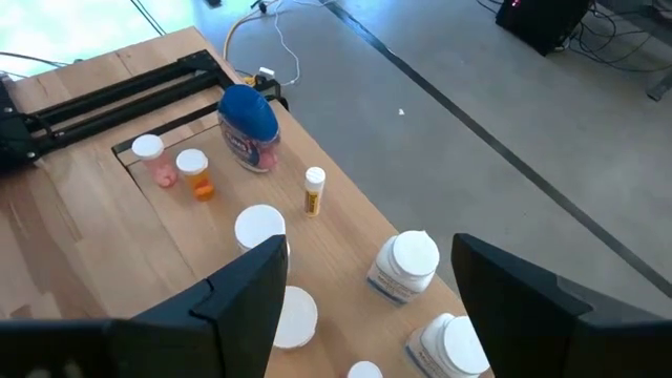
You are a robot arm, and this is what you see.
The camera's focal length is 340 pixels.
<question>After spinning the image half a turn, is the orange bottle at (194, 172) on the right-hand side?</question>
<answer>yes</answer>
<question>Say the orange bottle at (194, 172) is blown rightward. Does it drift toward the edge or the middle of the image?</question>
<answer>the middle</answer>
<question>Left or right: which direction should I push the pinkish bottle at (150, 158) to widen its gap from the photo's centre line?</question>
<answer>left</answer>
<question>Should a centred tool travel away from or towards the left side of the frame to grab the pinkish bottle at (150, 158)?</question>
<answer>towards</answer>
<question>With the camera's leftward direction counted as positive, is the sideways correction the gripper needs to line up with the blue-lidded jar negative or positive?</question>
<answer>positive</answer>
